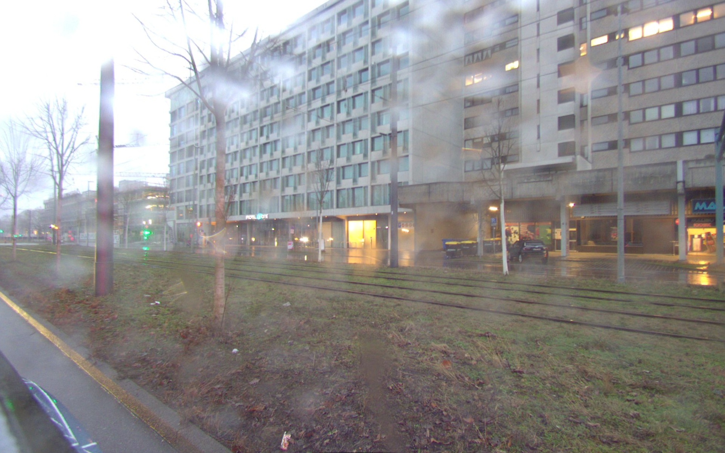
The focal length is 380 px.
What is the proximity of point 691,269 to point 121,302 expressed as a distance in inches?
1078

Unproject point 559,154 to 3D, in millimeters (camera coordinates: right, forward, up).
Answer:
(21331, 39700, 7262)

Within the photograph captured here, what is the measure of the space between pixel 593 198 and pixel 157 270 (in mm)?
35792

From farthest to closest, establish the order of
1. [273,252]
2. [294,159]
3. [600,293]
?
[294,159], [273,252], [600,293]

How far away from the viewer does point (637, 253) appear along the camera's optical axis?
3231cm

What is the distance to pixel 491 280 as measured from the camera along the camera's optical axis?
39.3ft

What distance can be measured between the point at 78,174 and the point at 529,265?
82.1 feet

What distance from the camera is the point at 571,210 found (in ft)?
117

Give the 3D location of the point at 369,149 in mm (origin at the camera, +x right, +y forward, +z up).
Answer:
(1508, 44784, 8714)

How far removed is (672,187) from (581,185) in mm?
5398

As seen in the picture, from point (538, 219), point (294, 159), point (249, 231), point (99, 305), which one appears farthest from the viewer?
point (249, 231)

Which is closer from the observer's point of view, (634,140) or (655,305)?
(655,305)

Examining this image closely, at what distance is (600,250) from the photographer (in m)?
34.2

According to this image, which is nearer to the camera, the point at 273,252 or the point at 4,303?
the point at 4,303

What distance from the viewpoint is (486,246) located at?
3557cm

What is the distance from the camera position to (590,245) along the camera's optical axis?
34.9 metres

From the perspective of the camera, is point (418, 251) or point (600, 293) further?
point (418, 251)

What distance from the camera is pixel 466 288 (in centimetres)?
1008

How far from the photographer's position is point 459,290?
9.55 m

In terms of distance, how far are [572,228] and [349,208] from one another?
2451cm

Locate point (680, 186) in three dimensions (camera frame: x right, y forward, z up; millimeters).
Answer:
(21575, 25121, 2516)

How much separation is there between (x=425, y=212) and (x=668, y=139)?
2383 cm

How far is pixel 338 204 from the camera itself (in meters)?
48.7
